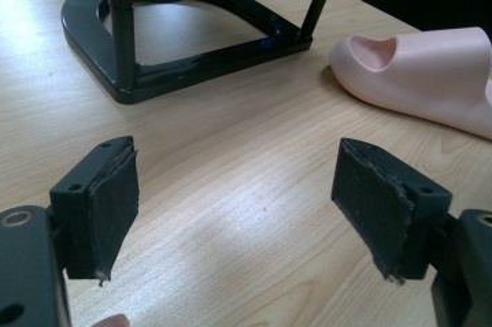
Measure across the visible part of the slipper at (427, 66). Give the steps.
Actual size ≈ 8.5 cm
Opposite edges: (413, 115), (438, 30)
Apparent size = √((438 - 413)² + (115 - 30)²) = 89 px
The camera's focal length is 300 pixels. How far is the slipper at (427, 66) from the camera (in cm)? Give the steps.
Depth = focal length · actual size / apparent size = 300 · 8.5 / 89 = 28.7 cm
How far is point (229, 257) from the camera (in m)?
0.18
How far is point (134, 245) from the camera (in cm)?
17.4
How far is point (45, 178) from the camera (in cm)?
19.3
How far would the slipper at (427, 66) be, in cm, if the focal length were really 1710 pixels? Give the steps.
Depth = focal length · actual size / apparent size = 1710 · 8.5 / 89 = 163.3 cm
